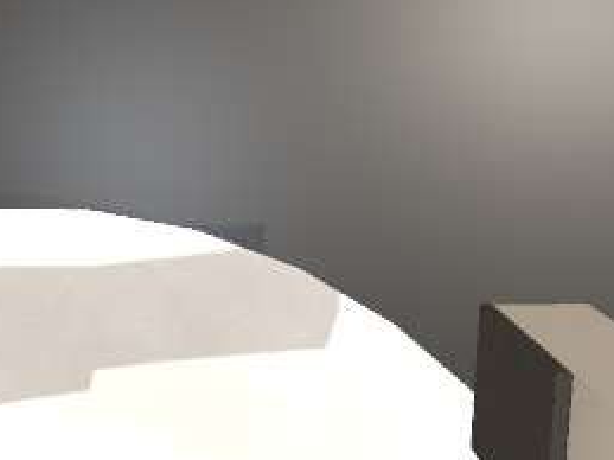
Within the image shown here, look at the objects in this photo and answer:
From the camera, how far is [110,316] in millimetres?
163

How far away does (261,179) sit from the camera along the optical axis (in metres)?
0.177

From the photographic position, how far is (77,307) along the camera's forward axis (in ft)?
0.527

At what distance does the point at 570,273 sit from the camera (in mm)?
197

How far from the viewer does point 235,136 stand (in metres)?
0.173
